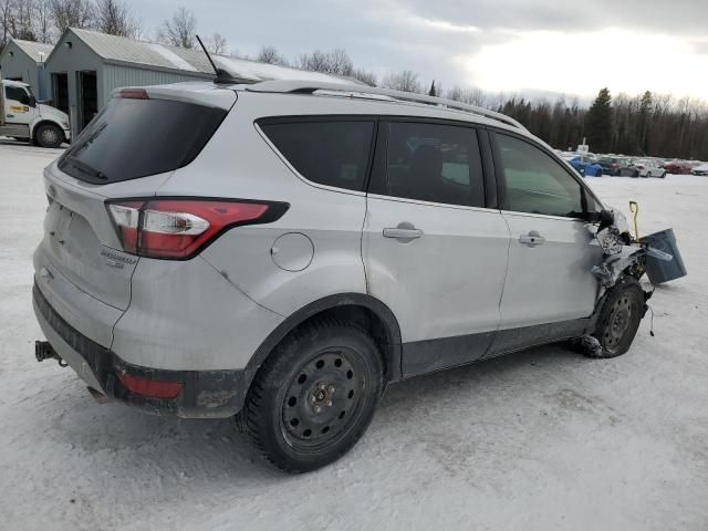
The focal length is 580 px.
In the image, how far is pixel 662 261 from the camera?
22.5 ft

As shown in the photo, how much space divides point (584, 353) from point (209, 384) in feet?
11.4

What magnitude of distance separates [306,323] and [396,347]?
60 cm

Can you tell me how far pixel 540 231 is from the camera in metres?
3.78

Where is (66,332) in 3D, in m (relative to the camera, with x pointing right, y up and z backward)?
(-1.33, -0.31, -2.66)

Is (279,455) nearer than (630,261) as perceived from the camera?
Yes

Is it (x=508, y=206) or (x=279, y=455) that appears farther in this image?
(x=508, y=206)

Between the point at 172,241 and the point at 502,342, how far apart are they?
7.58 feet

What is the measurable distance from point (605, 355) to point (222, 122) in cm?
372

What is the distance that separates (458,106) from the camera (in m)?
3.62

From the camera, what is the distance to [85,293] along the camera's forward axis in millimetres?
2598

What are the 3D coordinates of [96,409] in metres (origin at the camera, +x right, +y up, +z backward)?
(-1.50, -0.84, -3.36)

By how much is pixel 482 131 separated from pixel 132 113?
2.04 m

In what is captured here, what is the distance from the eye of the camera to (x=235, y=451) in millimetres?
3082

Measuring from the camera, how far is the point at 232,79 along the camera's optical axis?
313 cm

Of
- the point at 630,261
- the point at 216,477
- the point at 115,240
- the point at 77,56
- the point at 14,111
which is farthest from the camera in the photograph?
the point at 77,56

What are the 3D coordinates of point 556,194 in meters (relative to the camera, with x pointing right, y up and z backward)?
(1.45, 0.51, -4.10)

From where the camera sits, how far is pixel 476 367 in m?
4.43

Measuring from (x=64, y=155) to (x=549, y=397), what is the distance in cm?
342

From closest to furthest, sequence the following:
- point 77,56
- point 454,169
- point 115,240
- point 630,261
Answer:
point 115,240, point 454,169, point 630,261, point 77,56

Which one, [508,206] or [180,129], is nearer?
[180,129]

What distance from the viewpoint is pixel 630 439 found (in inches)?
136

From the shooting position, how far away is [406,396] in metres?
3.84
